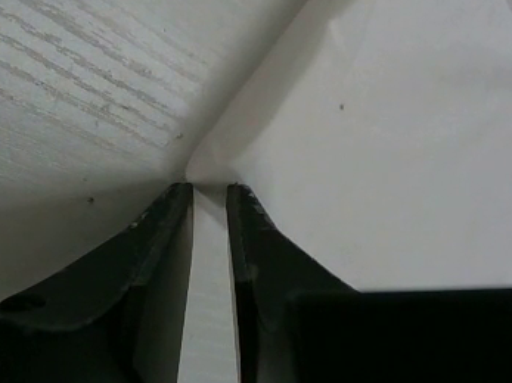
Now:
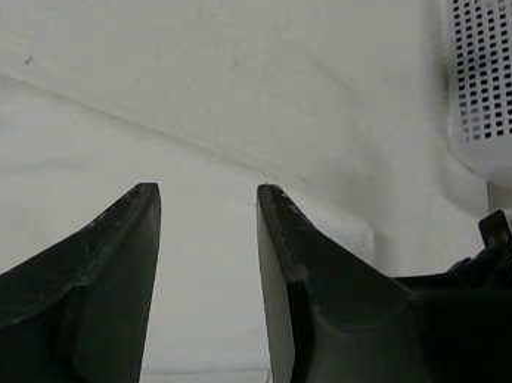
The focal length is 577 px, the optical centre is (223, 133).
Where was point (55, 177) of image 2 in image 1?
hidden
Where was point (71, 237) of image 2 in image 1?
on the gripper
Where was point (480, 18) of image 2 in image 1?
out of view
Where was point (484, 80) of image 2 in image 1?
out of view
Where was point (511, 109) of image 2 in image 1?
out of view
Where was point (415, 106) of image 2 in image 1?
out of view
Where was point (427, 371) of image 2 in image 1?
on the gripper
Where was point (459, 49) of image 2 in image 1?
out of view
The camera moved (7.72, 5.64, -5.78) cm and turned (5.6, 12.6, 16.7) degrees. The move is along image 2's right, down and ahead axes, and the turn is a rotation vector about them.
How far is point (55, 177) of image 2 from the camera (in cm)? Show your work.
Match in image 1: hidden, so can't triangulate
Depth by eye ≈ 24.8 cm
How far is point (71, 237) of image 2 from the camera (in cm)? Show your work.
Match in image 1: it moves with the camera, so can't triangulate
Depth by eye ≈ 10.5 cm
